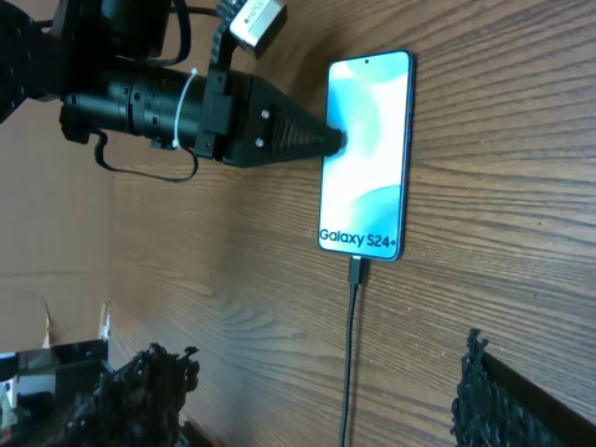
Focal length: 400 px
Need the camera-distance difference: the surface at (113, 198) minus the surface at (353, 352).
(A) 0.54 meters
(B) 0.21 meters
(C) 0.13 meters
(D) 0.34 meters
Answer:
(A)
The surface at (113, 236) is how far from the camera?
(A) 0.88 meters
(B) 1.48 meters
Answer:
(A)
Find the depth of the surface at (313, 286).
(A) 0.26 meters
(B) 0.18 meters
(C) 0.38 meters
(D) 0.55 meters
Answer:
(C)
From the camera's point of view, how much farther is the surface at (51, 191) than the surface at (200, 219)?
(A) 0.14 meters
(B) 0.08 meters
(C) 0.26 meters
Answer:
(C)
